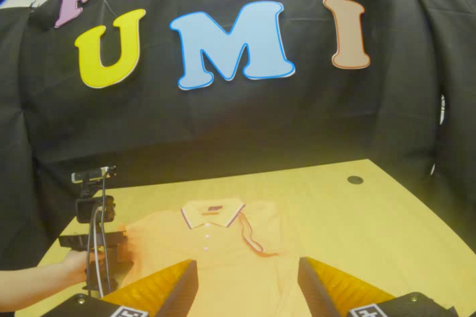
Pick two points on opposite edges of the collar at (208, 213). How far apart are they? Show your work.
True span ≈ 15.2 cm
Edge pixels: (183, 215), (240, 211)
Span in pixels = √((240 - 183)² + (215 - 211)²) = 57 px
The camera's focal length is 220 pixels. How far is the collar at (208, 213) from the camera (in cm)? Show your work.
Distance = focal length × true span / span in pixels = 220 × 15.2 / 57 = 58.7 cm
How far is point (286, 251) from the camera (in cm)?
42.1
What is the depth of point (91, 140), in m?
0.649
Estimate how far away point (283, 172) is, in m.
0.733
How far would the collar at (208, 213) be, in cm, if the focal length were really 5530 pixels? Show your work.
Distance = focal length × true span / span in pixels = 5530 × 15.2 / 57 = 1474.7 cm
